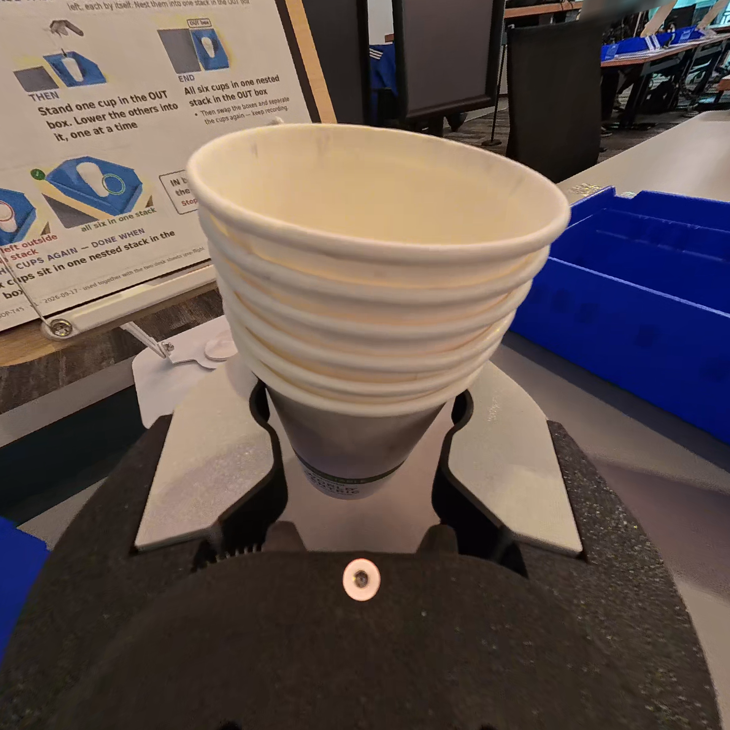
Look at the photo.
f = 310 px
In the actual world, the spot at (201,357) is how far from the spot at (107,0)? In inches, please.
approx. 11.4 in
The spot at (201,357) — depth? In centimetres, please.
approx. 37.5 cm
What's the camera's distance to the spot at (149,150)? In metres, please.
approx. 0.219 m
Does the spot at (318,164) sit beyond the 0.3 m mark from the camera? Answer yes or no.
no
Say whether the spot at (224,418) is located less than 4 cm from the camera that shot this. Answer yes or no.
no
